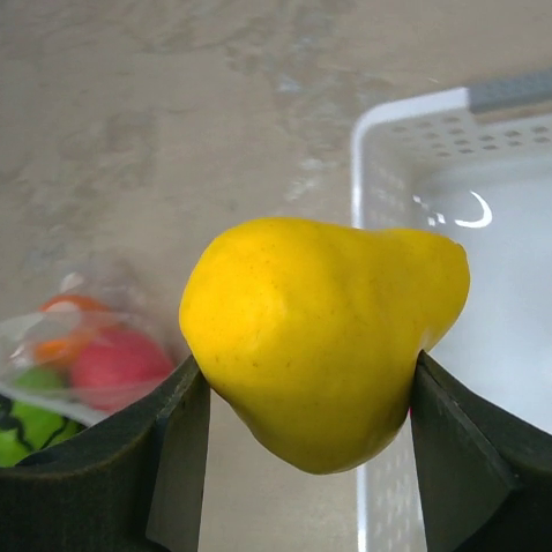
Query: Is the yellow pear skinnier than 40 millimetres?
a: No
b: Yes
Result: a
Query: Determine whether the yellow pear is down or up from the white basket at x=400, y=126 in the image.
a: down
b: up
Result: a
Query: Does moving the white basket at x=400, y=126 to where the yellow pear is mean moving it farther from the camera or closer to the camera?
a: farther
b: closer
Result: b
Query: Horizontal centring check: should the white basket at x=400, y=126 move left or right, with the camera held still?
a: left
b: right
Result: a
